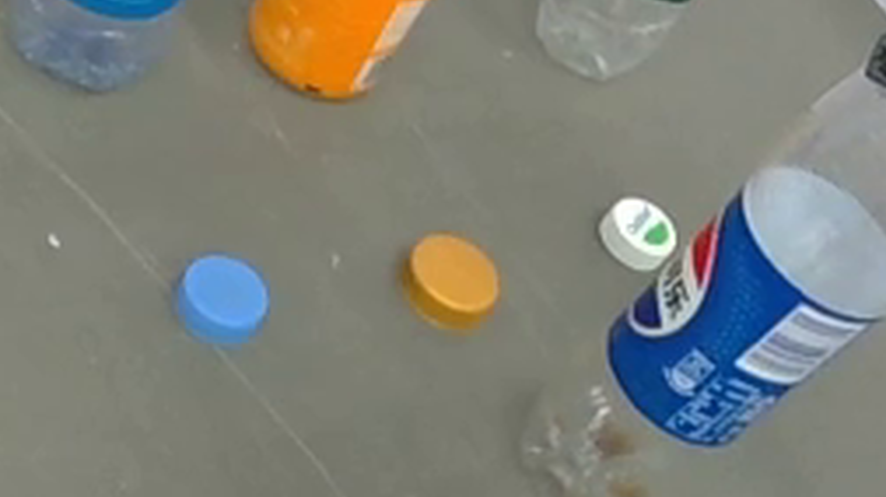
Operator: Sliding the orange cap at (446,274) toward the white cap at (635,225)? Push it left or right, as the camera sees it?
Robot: right
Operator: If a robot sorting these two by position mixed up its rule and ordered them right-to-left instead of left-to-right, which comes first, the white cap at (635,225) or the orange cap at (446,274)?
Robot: the white cap
